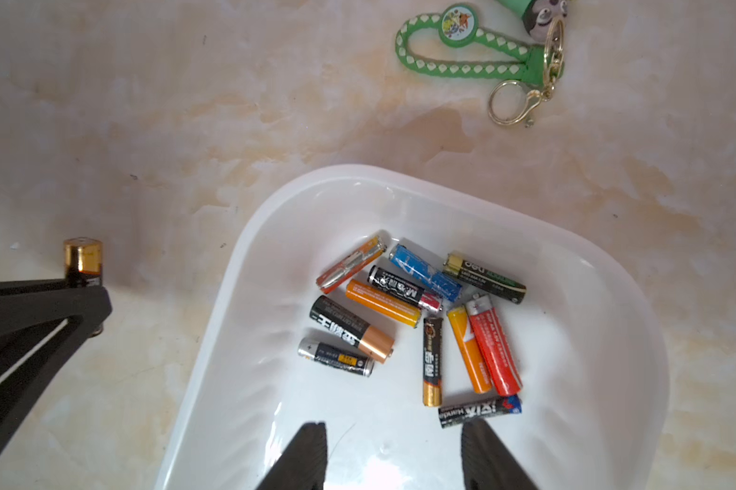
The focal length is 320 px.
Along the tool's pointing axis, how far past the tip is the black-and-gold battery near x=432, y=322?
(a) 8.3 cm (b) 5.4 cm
(a)
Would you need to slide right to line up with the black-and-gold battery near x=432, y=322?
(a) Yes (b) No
(a)
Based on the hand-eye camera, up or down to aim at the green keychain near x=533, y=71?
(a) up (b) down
(a)
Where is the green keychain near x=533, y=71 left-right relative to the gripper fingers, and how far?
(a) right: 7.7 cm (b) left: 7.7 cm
(a)
